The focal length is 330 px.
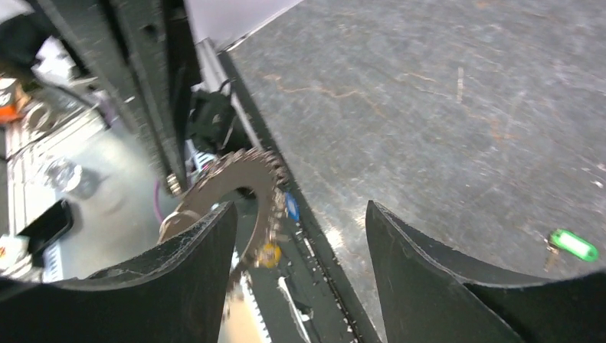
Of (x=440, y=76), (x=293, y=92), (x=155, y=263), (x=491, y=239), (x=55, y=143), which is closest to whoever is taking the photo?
(x=155, y=263)

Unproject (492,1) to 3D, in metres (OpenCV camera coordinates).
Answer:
(0.330, -0.296, 0.568)

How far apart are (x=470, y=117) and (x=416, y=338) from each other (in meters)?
0.499

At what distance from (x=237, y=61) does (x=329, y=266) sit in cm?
46.8

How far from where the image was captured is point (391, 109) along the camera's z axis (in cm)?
55.5

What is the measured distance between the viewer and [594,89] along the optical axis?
18.35 inches

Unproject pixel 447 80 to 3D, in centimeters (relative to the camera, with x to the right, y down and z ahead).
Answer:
(23.9, -15.1, 54.1)

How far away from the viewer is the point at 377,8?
2.105 ft

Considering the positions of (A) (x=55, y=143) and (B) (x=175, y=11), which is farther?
(A) (x=55, y=143)

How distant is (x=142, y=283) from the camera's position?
2.57 inches

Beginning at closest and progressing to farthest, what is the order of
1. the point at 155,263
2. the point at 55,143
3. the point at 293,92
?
the point at 155,263
the point at 293,92
the point at 55,143

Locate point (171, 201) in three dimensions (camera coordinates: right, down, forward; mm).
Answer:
(-248, 57, 625)

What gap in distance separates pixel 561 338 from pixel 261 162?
0.631 ft

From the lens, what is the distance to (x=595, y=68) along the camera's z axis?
1.561ft

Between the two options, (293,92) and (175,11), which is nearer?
(175,11)

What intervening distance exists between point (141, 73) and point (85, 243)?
2.088 feet

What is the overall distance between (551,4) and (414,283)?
65.9 cm

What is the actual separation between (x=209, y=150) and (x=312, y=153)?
171mm

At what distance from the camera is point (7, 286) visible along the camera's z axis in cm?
3.9

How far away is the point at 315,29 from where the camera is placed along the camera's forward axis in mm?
671

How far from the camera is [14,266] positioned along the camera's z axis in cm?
65.7

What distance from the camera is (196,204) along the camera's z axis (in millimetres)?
187

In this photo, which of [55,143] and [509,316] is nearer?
[509,316]
